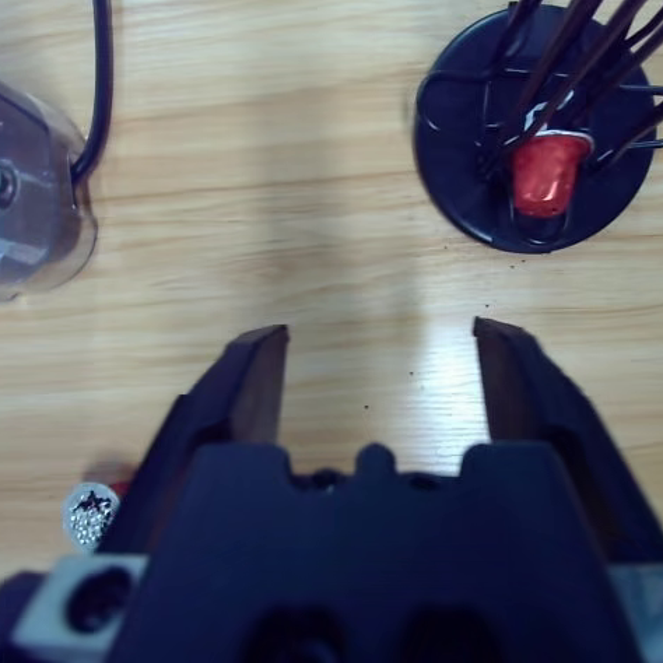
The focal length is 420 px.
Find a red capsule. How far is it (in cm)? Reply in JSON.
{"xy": [546, 176], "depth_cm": 16.0}
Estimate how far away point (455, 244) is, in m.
0.20
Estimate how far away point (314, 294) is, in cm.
20.7
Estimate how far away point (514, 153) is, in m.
0.17
